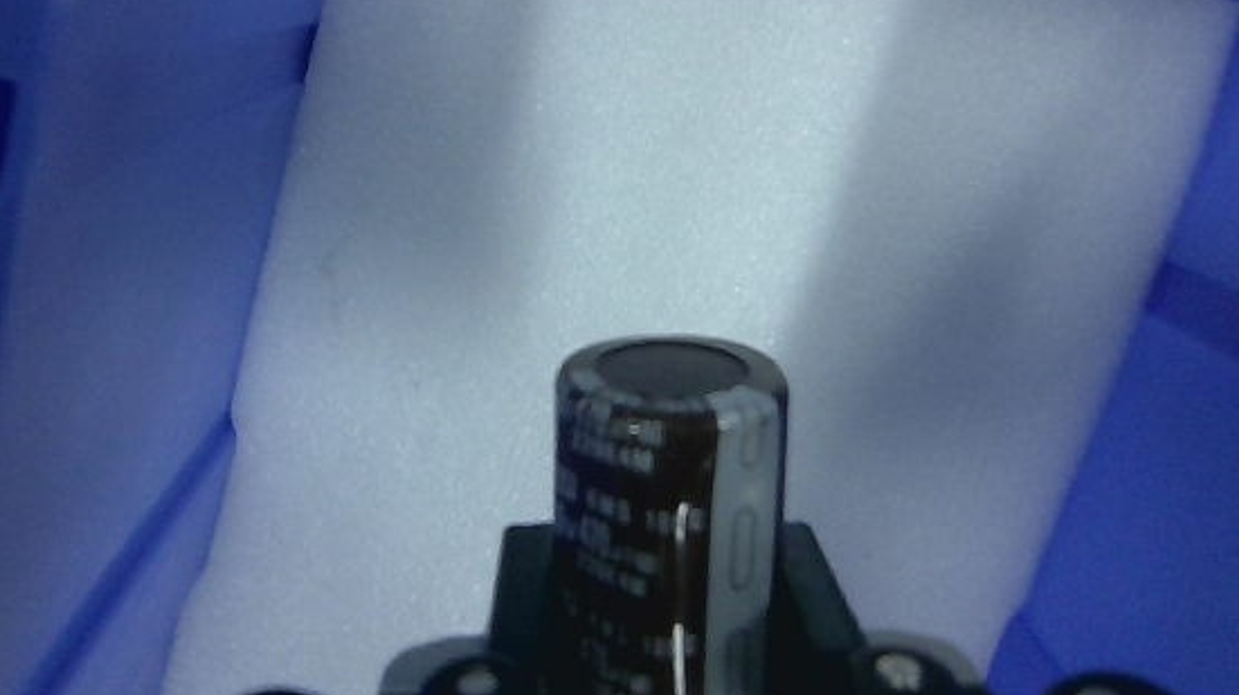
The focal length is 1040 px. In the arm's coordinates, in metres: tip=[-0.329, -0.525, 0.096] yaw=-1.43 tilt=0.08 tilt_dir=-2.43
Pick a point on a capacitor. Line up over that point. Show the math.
Capacitor: at (671, 421)
Going straight down, the gripper lands at: (657, 586)
Gap right in the picture: about 0.000 m
Gap up in the picture: about 0.035 m
Picture right, in the arm's axes = (cos(yaw), sin(yaw)) = (cos(-1.43), sin(-1.43)) = (0.140, -0.990)
Picture up, in the arm's axes = (-sin(yaw), cos(yaw)) = (0.990, 0.140)
Move = gap right * picture right + gap up * picture up = 0.000 * (0.140, -0.990) + 0.035 * (0.990, 0.140) = (0.035, 0.005) m
Target = tip + move = (-0.329, -0.525) + (0.035, 0.005) = (-0.294, -0.520) m
Length of the move = sqrt(0.035^2 + 0.005^2) = 0.035 m
Lined up before the move (within 0.02 m)? 0.035 >= 0.02, so no
